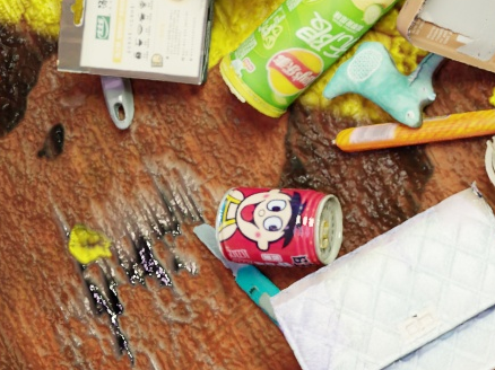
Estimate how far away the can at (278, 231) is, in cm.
89.2
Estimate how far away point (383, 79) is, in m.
0.865
